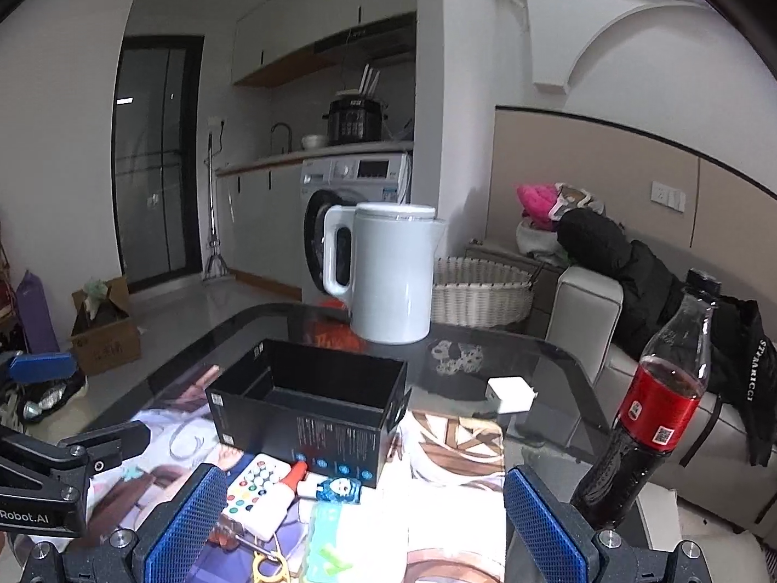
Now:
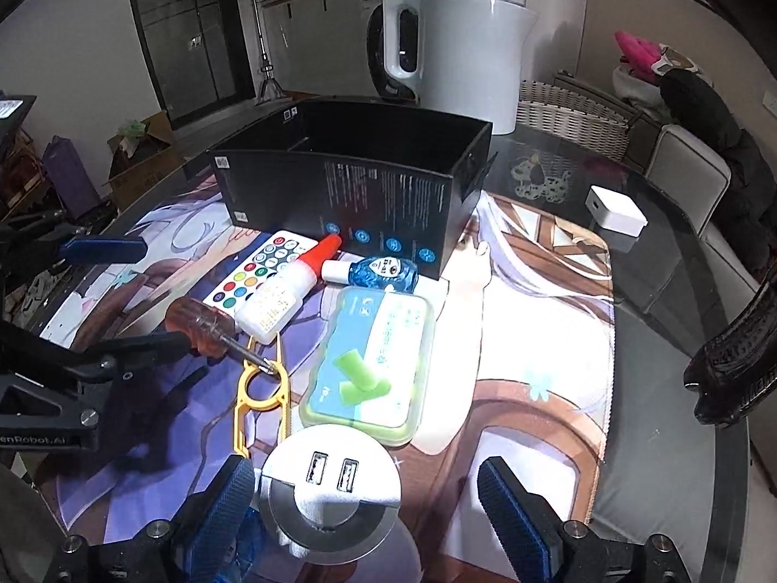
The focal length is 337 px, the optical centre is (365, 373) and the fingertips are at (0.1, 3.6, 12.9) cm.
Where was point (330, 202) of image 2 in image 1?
[299, 442]
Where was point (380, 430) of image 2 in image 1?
out of view
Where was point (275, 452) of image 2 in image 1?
out of view
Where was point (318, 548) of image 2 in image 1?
out of view
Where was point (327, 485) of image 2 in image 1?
out of view
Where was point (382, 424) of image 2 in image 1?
out of view
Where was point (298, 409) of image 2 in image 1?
[297, 581]
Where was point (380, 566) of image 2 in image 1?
out of view
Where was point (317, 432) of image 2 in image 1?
out of view
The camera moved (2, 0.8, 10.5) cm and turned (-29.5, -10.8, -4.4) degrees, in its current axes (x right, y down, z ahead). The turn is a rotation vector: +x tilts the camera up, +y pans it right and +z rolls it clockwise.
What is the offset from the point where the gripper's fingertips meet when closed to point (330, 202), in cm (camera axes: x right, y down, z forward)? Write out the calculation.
In image 1: (299, 442)
Lens distortion: too large to triangulate
Depth ≈ 18.6 cm
Right of the camera ≈ -2.1 cm
Down from the camera ≈ -10.4 cm
From the fingertips = (right, down, depth) − fingertips = (-2.1, -10.4, 18.6) − (0.1, 3.6, 12.9) = (-2.2, -14.0, 5.7) cm
Between the fingers? no
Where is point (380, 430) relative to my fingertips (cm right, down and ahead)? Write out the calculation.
In image 1: out of view, so can't triangulate
Depth ≈ 14.1 cm
Right of the camera = (x − centre x) × depth ÷ focal length = (380 − 365) × 14.1 ÷ 337 = 0.6 cm
Down from the camera = (y − centre y) × depth ÷ focal length = (430 − 373) × 14.1 ÷ 337 = 2.4 cm
From the fingertips = (right, down, depth) − fingertips = (0.6, 2.4, 14.1) − (0.1, 3.6, 12.9) = (0.5, -1.2, 1.2) cm
Between the fingers? maybe
